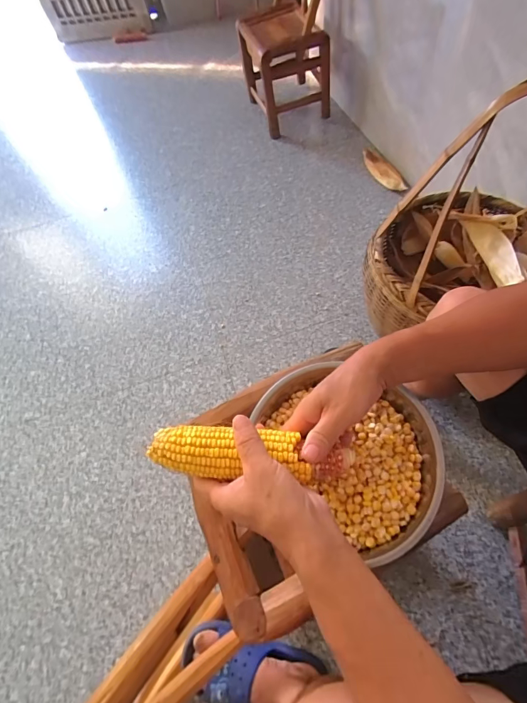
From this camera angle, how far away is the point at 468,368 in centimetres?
38.7

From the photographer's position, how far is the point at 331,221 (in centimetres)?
117.1

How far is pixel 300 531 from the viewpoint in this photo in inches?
11.97

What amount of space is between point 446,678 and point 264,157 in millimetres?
1440

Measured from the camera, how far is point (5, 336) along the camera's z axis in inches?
42.33

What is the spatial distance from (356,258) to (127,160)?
98.4 cm

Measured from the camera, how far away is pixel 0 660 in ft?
2.360

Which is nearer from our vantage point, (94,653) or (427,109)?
(94,653)

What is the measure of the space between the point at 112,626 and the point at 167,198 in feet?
3.904

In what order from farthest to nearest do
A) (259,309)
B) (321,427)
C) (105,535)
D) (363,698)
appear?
(259,309) > (105,535) > (321,427) > (363,698)

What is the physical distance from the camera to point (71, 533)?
2.674ft

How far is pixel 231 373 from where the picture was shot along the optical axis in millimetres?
953

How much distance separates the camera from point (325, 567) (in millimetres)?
292

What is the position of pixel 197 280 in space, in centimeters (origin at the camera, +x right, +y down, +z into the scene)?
(-19.9, -22.1, 111.8)

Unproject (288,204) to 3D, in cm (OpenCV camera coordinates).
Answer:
(9.0, -50.8, 122.3)

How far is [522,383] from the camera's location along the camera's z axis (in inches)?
16.38

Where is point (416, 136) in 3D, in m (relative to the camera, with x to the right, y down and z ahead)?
(0.436, -0.611, 0.985)

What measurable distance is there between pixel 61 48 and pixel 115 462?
2187 millimetres

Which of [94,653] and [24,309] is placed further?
[24,309]

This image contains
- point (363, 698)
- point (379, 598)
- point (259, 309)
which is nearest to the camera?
point (363, 698)

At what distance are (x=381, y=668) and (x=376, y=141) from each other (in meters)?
1.466

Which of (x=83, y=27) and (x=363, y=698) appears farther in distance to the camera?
(x=83, y=27)

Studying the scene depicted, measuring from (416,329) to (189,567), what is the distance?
0.661 meters
